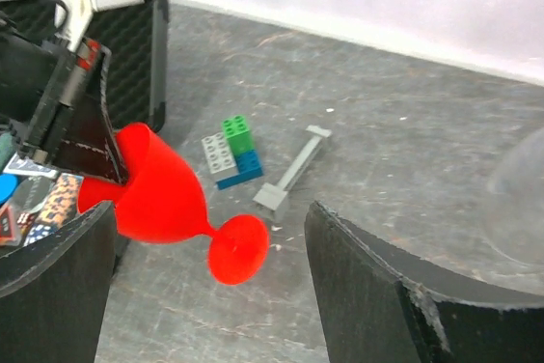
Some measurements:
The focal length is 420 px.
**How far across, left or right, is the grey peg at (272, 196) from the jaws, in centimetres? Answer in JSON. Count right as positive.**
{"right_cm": 7.0}

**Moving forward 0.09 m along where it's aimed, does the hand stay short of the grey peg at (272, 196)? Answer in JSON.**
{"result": true}

